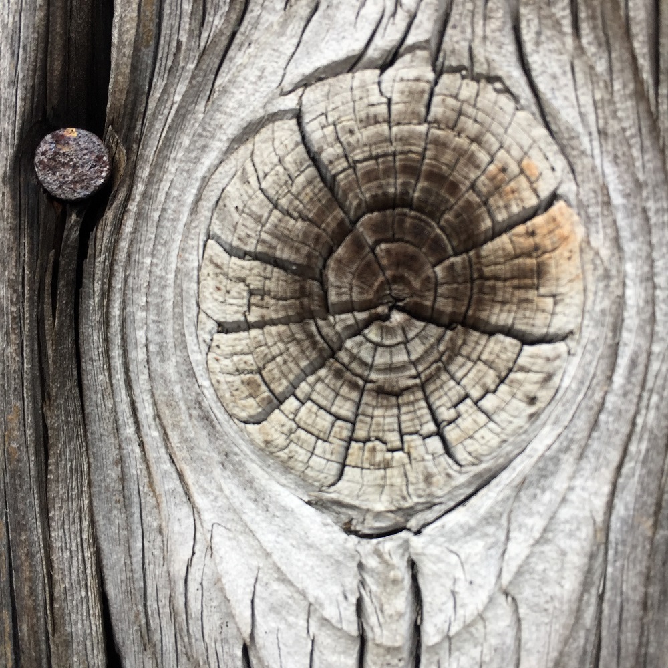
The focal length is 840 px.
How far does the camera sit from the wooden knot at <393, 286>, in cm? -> 10.4 centimeters
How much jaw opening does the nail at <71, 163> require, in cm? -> 1.0 centimeters
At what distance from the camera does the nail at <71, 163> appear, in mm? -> 109 millimeters
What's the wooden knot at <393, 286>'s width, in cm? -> 4.7 centimeters
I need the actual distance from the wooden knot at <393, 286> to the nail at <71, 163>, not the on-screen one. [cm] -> 4.5 centimeters
